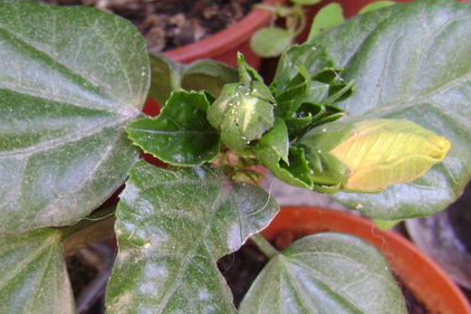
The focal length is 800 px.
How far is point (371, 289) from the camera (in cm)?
29.5
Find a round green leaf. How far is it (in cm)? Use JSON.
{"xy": [179, 268], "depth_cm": 24.5}
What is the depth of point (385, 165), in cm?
23.4
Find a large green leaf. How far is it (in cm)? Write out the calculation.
Location: (425, 88)
Opposite edges: (419, 1), (436, 209)
Apparent span = √((436 - 419)² + (209 - 1)²) = 209 px
Real span ≈ 7.7 cm
Distance from the camera = focal length × real span / apparent span = 800 × 7.7 / 209 = 29.5 cm
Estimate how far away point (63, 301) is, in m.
0.28
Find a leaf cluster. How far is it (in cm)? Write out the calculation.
Location: (257, 125)
Opposite edges: (127, 132), (351, 125)
Apparent span = √((351 - 127)² + (132 - 125)²) = 224 px
Real span ≈ 7.1 cm
Distance from the camera = focal length × real span / apparent span = 800 × 7.1 / 224 = 25.4 cm
